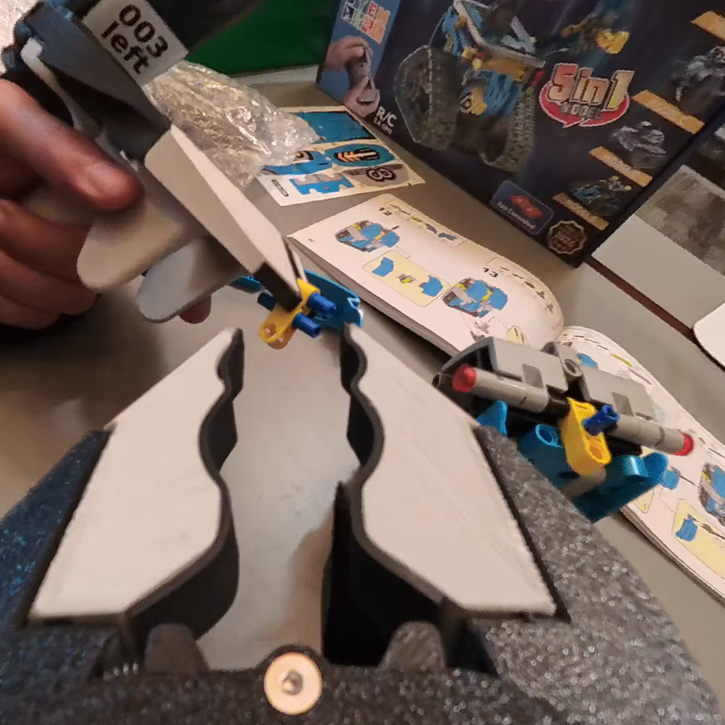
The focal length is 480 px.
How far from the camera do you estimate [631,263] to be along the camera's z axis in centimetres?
51.7

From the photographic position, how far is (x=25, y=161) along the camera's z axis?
154mm

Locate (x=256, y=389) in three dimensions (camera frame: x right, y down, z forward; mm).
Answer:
(-58, 15, 246)

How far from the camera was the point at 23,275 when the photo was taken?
17.6cm

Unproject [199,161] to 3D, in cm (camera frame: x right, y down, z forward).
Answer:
(-5.1, -6.2, 14.4)

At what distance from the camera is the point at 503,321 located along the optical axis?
336 mm

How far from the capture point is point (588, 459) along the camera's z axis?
142 millimetres

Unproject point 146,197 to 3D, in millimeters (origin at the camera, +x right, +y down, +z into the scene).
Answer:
(-74, -56, 155)

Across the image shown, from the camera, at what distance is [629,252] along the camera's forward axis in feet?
1.741

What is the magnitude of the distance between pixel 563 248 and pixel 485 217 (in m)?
0.073

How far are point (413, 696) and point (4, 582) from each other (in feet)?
0.182

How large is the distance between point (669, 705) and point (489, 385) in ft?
0.305

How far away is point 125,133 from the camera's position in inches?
5.60

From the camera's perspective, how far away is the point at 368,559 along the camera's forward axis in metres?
0.070

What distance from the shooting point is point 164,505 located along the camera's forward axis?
0.239ft
